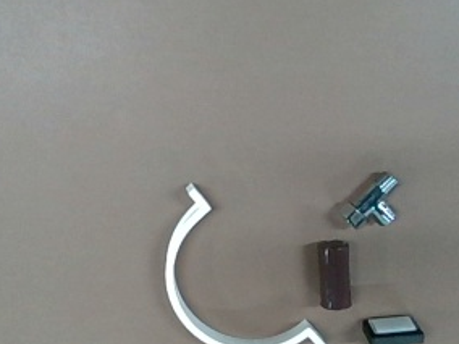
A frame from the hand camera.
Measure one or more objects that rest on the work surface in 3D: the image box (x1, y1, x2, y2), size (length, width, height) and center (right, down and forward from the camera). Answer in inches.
- dark brown cylinder: [317, 241, 352, 310], [2.5, 1.1, 0.9], [3.9, 3.8, 23.5] in

